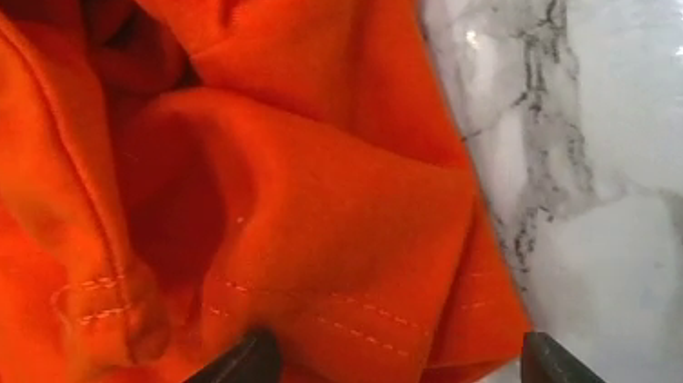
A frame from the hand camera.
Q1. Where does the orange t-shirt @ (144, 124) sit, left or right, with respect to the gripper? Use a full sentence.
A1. To grasp the orange t-shirt @ (144, 124), the jaws have to slide left.

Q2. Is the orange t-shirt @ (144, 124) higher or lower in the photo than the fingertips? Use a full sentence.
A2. The orange t-shirt @ (144, 124) is higher in the photo.

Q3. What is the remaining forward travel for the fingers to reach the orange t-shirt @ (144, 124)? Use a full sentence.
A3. In the gripper's forward direction, the gap from the tips to the orange t-shirt @ (144, 124) measures 3.4 cm.

